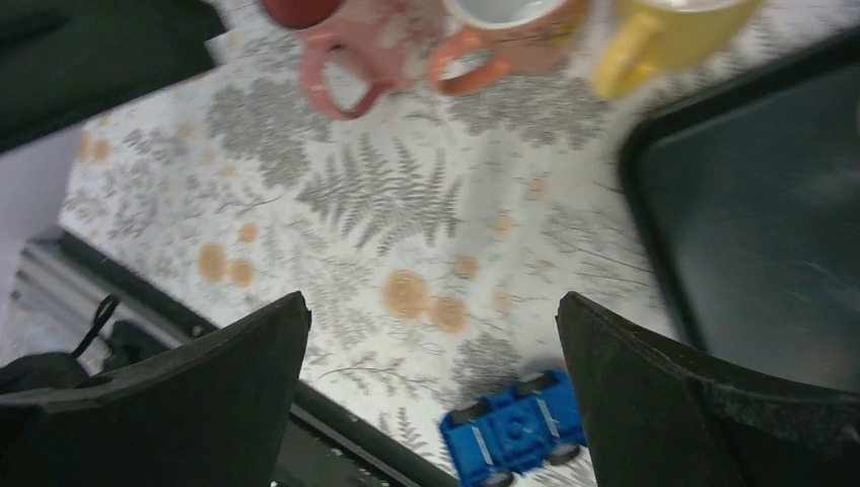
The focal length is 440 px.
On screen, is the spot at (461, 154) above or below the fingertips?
above
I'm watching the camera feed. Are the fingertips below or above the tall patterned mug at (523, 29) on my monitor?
below
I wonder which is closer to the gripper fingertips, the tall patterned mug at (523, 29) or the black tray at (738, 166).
tall patterned mug
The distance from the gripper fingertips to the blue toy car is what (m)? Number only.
0.188
